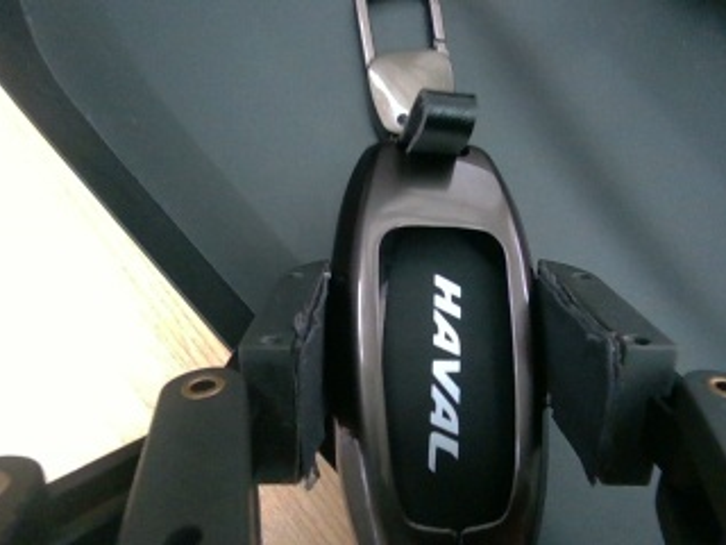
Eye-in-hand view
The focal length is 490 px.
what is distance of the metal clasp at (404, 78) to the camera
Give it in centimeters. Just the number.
10.7
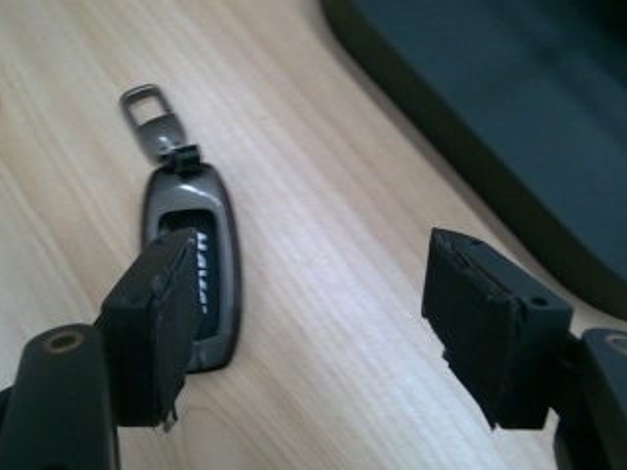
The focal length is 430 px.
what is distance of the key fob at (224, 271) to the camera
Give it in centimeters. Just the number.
17.2
